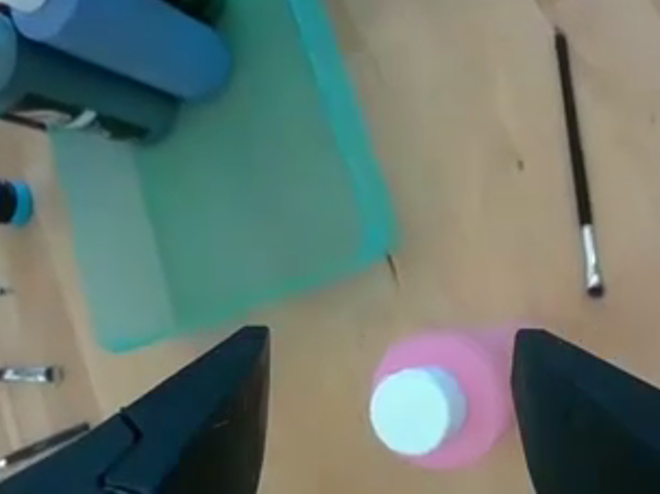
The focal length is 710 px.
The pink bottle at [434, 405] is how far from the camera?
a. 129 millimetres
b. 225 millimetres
b. 225 millimetres
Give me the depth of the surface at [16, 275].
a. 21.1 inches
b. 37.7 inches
a. 21.1 inches
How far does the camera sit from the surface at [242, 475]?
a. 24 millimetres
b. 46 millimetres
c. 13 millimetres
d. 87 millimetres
d. 87 millimetres
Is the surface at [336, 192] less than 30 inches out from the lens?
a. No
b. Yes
b. Yes
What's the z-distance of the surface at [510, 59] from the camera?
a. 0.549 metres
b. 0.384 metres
b. 0.384 metres
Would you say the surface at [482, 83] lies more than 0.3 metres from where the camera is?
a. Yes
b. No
a. Yes
